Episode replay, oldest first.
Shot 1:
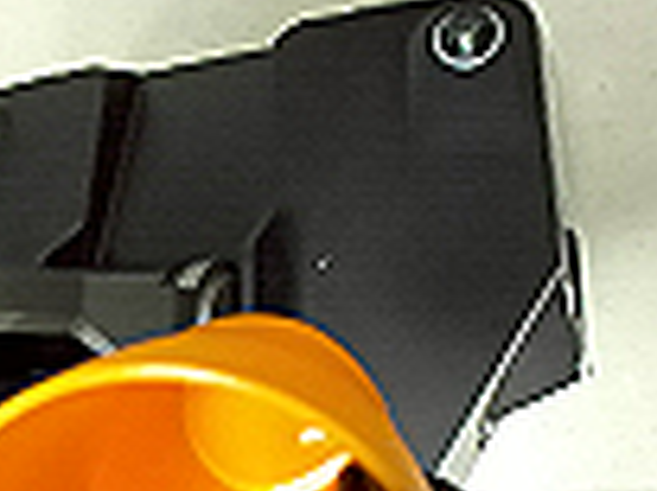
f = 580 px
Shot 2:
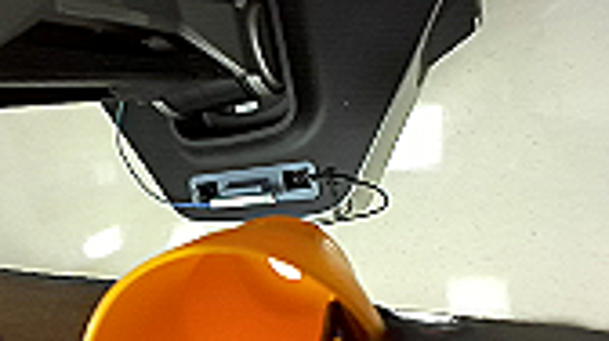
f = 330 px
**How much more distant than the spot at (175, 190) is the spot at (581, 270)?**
Around 12.7 cm

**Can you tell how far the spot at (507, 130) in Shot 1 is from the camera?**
Around 44.0 cm

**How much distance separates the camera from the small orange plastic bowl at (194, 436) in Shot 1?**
Around 17.6 cm

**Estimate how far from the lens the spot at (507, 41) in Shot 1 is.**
Around 45.7 cm

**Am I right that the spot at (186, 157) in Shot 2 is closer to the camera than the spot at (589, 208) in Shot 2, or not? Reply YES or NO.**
YES

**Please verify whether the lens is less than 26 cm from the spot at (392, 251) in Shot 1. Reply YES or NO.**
NO

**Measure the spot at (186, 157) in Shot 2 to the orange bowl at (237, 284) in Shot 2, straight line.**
Around 39.4 cm

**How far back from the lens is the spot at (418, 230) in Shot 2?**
Around 76.6 cm

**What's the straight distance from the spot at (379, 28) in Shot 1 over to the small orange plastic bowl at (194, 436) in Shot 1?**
Around 41.2 cm

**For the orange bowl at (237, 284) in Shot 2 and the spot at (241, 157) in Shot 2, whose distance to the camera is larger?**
The spot at (241, 157) in Shot 2

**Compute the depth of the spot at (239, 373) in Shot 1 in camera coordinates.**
Around 10.7 cm

